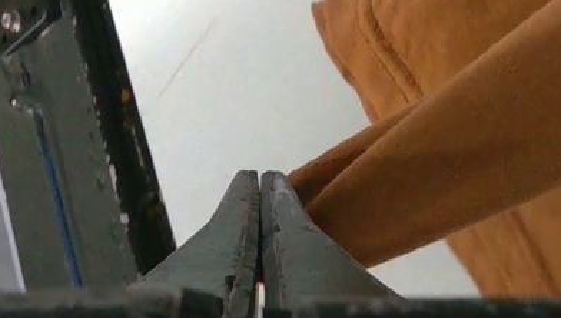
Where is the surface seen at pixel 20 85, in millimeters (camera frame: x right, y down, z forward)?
(-174, -49, 404)

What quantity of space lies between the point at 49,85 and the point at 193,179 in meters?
0.137

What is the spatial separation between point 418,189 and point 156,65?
0.221 metres

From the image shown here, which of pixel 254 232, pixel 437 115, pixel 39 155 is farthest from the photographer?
pixel 39 155

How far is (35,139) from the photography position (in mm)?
400

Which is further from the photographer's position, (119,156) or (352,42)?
(119,156)

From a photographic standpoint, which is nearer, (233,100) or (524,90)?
(524,90)

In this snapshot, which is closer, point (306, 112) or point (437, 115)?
point (437, 115)

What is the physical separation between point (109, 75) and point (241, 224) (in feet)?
0.955

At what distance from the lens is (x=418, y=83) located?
0.232 metres

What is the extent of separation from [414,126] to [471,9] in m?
0.100

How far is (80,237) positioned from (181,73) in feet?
0.432

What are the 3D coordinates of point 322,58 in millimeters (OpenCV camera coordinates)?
(18, -44, 265)

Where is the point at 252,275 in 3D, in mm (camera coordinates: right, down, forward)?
(-4, 17, 90)

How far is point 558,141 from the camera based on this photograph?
144mm

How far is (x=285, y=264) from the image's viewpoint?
0.292 feet

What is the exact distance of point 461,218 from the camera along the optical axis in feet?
0.483

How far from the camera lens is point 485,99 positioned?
136mm

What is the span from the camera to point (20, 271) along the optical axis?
1.383ft

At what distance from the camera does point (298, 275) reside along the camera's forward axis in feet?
0.279

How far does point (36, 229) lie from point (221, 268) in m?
0.355

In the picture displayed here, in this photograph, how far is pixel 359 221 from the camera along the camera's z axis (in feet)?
0.446

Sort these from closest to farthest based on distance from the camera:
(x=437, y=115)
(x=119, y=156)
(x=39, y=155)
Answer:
(x=437, y=115)
(x=119, y=156)
(x=39, y=155)
